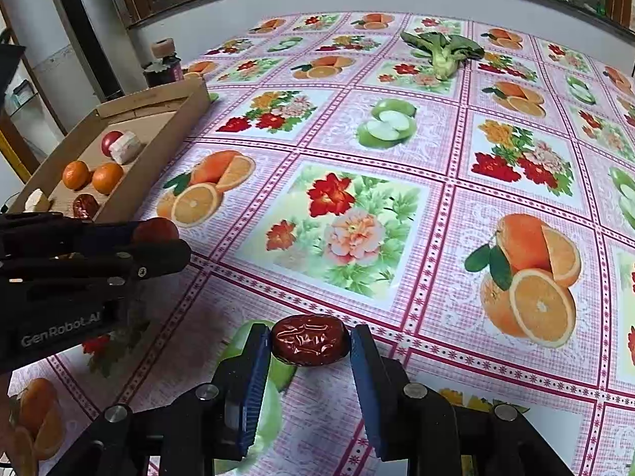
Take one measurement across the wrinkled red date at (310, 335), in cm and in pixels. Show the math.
Real size ≈ 2.1 cm
Edge pixels: (310, 314), (310, 366)
Size in the image = 366 − 314 = 52 px
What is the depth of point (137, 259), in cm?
13.2
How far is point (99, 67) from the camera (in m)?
1.305
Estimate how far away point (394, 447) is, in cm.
6.3
